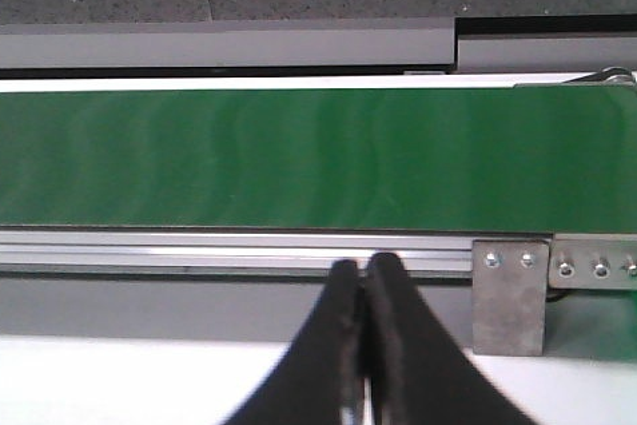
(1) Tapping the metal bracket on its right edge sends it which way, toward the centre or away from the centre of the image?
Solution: Toward the centre.
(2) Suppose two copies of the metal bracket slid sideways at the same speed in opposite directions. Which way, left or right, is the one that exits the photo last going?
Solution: Left.
